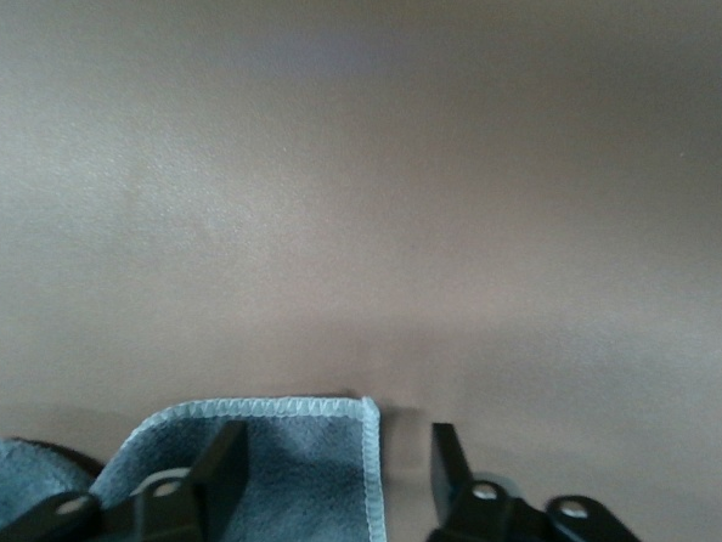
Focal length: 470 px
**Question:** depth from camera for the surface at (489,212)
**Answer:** approximately 16 cm

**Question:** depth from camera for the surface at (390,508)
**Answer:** approximately 16 cm

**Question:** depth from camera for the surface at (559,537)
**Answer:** approximately 10 cm

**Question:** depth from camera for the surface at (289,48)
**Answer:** approximately 16 cm

